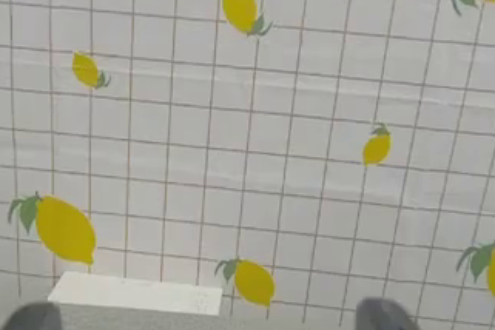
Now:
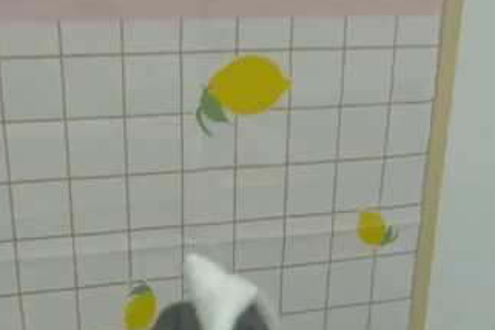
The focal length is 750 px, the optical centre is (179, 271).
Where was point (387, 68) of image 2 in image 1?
out of view
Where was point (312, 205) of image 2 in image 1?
out of view
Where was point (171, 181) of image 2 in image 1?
[422, 46]
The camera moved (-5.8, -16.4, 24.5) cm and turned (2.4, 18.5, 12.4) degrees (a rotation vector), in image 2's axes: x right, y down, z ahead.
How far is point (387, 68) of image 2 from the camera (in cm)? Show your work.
In image 1: out of view, so can't triangulate
Depth ≈ 67.8 cm
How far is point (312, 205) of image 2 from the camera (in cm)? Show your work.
In image 1: out of view, so can't triangulate
Depth ≈ 70.6 cm
